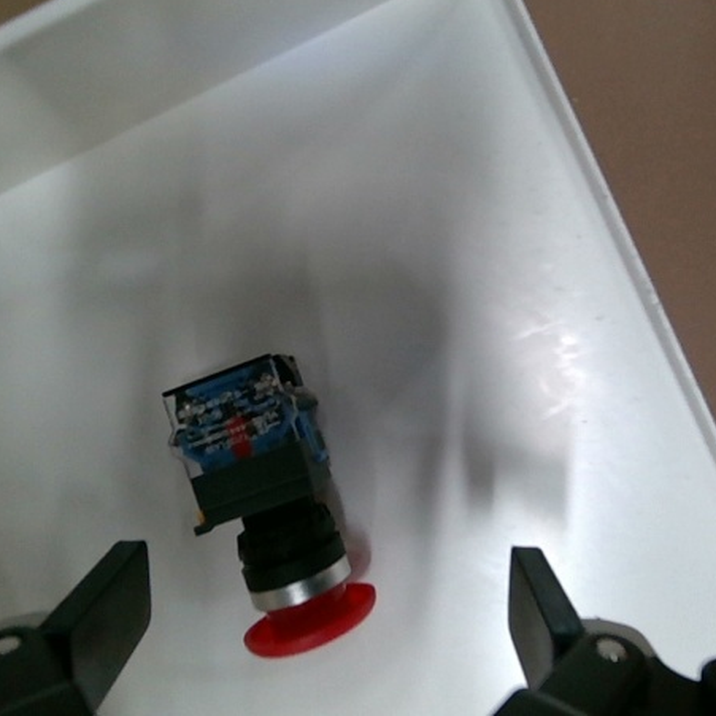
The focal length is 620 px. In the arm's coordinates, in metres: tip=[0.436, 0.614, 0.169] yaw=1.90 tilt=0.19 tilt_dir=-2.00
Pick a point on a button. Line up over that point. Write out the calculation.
Button: at (259, 504)
Where the gripper would land: (336, 558)
Gap right in the image ≈ -0.020 m
Gap up in the image ≈ 0.016 m
Image right, in the arm's axes = (cos(yaw), sin(yaw)) = (cos(1.90), sin(1.90)) = (-0.323, 0.946)
Image up, in the arm's axes = (-sin(yaw), cos(yaw)) = (-0.946, -0.323)
Move = gap right × image right + gap up × image up = -0.020 × (-0.323, 0.946) + 0.016 × (-0.946, -0.323) = (-0.009, -0.024) m
Target = tip + move = (0.436, 0.614) + (-0.009, -0.024) = (0.427, 0.590) m
Distance to move = √((-0.009)² + (-0.024)²) = 0.026 m
Lined up already (within 0.02 m)? 0.026 ≥ 0.02, so no
